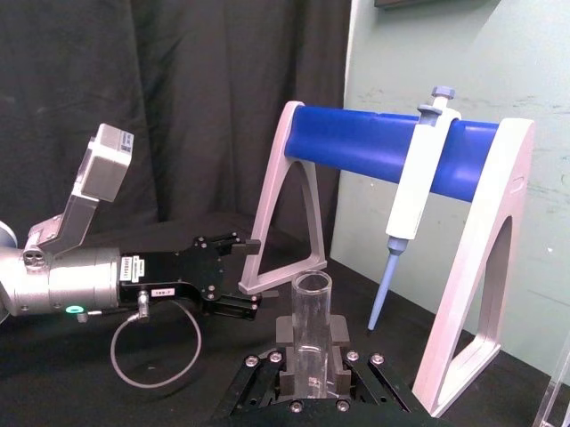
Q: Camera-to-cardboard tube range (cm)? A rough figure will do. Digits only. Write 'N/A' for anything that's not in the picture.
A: N/A
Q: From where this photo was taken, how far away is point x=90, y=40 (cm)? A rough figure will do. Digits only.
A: 60
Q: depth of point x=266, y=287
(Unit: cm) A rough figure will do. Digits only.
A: 54
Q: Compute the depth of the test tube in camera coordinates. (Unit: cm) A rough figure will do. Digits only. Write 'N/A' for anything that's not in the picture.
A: 14
